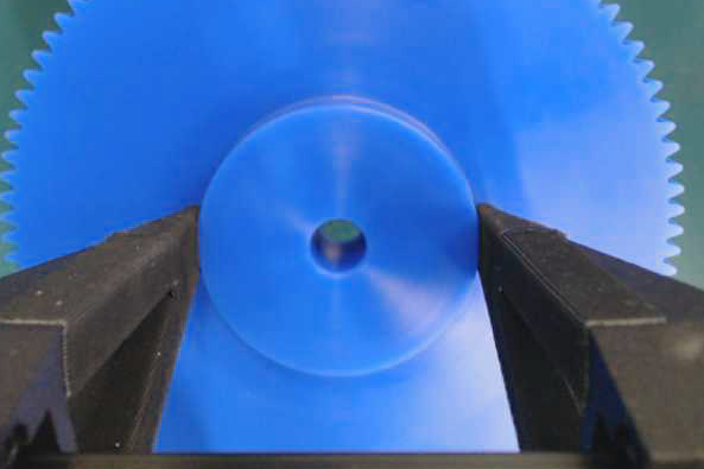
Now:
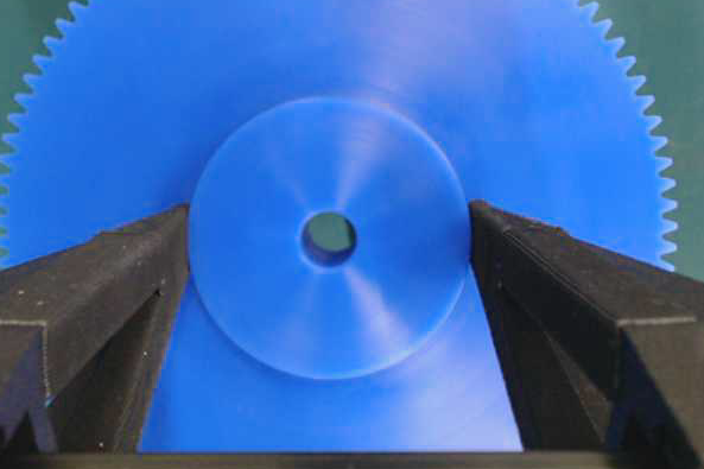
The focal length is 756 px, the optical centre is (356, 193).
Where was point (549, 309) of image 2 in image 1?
on the gripper
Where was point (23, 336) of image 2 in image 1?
on the gripper
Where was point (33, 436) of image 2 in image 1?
on the gripper
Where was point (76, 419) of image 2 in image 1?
on the gripper
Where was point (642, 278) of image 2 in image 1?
on the gripper
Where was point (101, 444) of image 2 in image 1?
on the gripper
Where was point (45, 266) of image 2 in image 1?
on the gripper
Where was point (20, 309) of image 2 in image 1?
on the gripper
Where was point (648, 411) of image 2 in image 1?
on the gripper
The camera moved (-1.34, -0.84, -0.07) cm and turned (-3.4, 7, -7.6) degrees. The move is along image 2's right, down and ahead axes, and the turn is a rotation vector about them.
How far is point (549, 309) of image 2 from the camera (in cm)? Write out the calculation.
Match in image 1: it moves with the camera, so can't triangulate
Estimated depth ~ 11.5 cm
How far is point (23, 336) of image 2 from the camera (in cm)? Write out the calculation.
Match in image 1: it moves with the camera, so can't triangulate
Estimated depth ~ 9.7 cm
